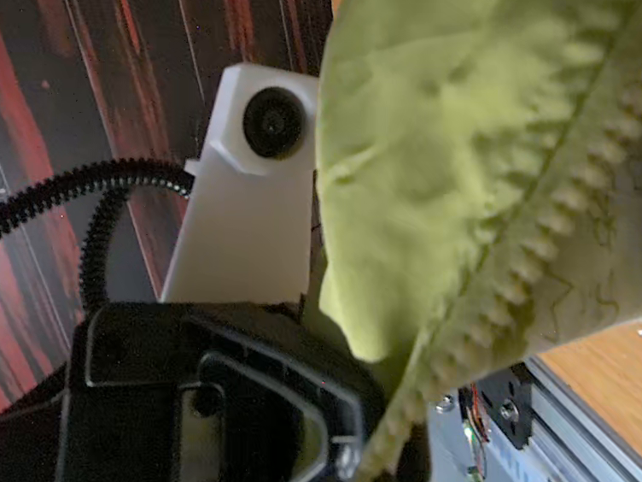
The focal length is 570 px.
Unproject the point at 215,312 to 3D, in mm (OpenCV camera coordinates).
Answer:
(-25, 15, 144)

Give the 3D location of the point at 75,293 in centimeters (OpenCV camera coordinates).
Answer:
(-29.2, 5.5, 71.4)

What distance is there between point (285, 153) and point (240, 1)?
0.52m

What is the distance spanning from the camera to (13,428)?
7.86 inches

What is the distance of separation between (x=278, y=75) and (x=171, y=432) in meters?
0.10

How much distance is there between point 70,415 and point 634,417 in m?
0.29

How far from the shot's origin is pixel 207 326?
14.5 centimetres

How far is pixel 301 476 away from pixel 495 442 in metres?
0.42

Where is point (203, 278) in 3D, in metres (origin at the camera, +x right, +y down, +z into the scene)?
(-0.033, 0.009, 0.170)

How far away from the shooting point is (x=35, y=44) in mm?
596

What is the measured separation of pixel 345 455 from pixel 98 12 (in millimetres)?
613

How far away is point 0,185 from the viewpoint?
0.64 metres

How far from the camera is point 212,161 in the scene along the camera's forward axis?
0.588ft

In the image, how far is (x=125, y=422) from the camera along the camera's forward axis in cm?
15.5

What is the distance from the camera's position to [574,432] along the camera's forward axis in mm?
374

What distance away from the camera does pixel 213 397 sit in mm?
151

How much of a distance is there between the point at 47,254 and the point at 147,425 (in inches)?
23.48

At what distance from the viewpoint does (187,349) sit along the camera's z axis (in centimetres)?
15.3
